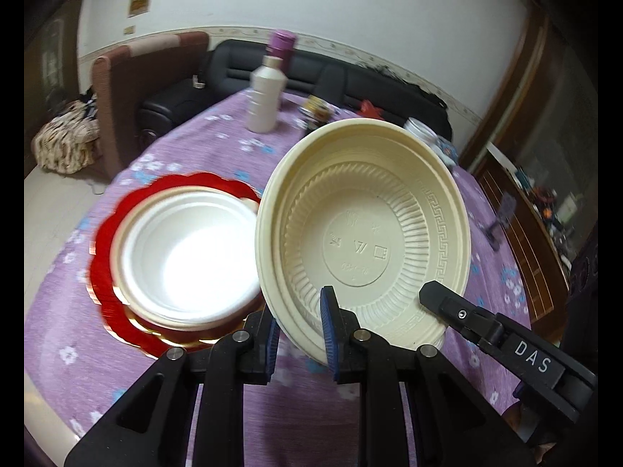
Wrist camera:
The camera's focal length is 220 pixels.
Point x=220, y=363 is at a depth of 6.3 cm.
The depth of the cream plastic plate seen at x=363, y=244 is 15.2 cm.
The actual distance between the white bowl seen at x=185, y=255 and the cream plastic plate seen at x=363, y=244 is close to 15.5 cm.
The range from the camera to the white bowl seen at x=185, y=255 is 18.6 cm.
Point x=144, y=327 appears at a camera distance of 13.6 cm.
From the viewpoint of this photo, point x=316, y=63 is 112.9 cm away.
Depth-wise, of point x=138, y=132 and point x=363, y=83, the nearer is point x=138, y=132.
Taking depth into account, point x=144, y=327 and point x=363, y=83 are 159.2 cm apart.
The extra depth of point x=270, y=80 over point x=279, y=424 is 19.2 cm.
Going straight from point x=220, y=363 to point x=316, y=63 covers 159.4 cm.
